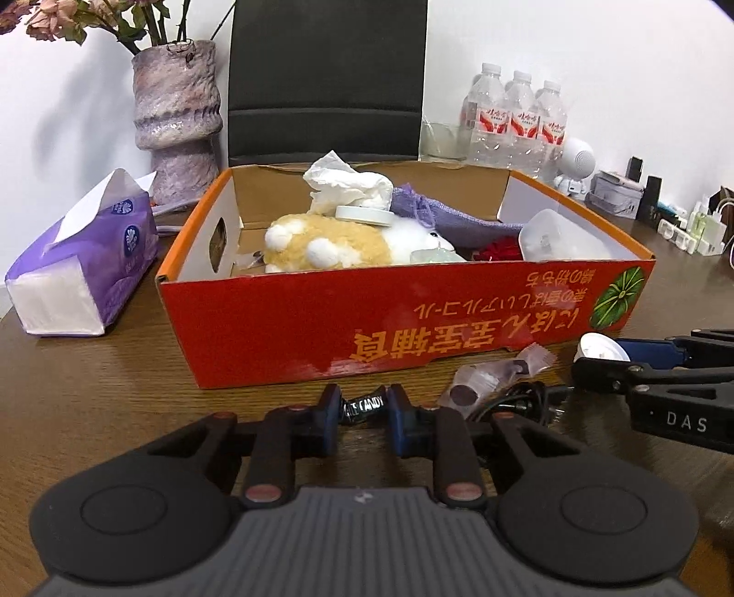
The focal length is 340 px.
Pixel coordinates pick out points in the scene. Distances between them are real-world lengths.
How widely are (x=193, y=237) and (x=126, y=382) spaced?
9.8 centimetres

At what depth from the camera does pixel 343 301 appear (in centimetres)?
14.9

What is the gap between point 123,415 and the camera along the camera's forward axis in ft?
0.491

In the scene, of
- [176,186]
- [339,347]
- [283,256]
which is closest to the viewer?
[339,347]

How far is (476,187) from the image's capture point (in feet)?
1.209

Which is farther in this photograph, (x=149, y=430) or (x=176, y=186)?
(x=176, y=186)

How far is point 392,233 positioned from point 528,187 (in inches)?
8.58

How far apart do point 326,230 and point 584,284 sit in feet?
0.543

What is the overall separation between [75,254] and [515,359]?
0.290 meters

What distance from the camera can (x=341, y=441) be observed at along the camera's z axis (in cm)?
15.3

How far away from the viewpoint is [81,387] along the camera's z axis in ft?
0.522

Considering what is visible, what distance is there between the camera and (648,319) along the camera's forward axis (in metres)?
0.247

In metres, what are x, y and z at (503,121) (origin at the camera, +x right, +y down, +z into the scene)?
(0.222, -0.298, 0.456)

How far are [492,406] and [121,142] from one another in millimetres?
654

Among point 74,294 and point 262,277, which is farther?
point 74,294

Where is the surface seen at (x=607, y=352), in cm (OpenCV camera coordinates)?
(15.5, 2.8, 17.8)

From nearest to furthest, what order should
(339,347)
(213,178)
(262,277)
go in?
(262,277)
(339,347)
(213,178)

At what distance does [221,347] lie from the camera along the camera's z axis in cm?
15.1

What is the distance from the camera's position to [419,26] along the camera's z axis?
12.49 inches

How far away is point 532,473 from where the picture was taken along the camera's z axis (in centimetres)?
6.1

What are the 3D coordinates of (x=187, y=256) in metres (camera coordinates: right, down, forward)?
(-0.093, -0.027, 0.162)

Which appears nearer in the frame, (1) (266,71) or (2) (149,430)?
(2) (149,430)

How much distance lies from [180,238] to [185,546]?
15.8 centimetres
